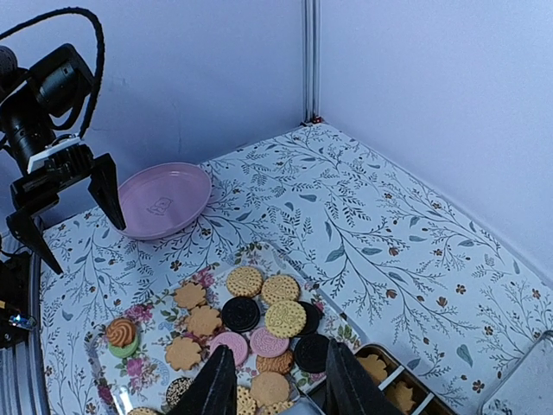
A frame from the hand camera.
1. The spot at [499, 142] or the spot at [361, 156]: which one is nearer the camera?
the spot at [499, 142]
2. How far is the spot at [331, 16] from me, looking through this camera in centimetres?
about 56.0 centimeters
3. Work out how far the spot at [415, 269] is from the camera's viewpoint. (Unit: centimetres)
about 38.3 centimeters
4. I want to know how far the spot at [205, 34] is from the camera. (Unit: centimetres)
about 51.8 centimeters
